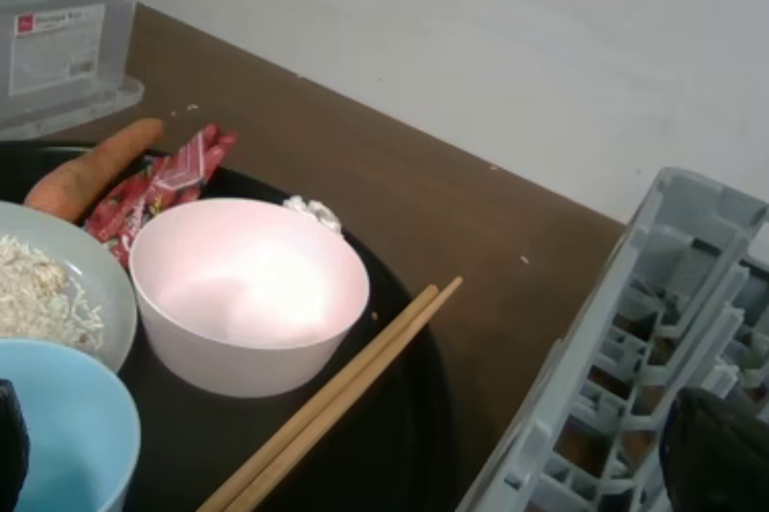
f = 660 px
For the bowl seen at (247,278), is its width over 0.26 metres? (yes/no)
No

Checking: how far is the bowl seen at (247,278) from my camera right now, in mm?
~386 millimetres

